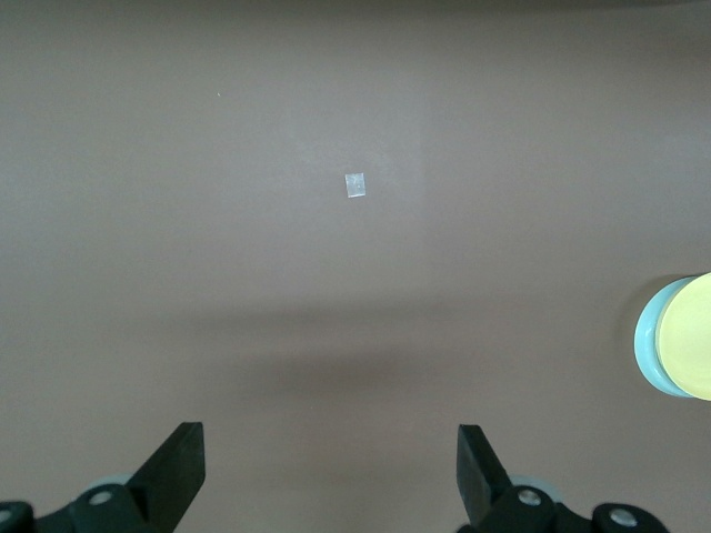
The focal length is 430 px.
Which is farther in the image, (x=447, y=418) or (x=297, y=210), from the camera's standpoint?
(x=447, y=418)

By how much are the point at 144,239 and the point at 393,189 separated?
0.34 m

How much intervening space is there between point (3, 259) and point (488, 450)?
665 millimetres

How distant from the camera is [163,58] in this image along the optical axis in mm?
542

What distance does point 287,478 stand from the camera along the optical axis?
613 mm

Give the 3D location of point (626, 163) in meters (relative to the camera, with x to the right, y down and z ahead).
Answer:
(0.369, -0.149, 0.589)

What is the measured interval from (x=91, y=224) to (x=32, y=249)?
3.28 inches

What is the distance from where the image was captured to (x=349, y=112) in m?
0.56

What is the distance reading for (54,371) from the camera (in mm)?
578

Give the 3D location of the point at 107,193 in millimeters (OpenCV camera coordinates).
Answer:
(-328, -101, 556)

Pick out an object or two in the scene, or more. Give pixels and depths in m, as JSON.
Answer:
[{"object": "green plate", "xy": [646, 345], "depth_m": 0.612}]

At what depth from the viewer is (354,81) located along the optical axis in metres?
0.56

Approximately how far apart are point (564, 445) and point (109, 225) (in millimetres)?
710

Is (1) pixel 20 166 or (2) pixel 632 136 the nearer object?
(1) pixel 20 166

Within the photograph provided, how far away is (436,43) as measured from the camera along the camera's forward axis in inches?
21.99

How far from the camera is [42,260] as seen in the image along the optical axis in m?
0.56

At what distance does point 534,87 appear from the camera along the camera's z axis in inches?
22.50
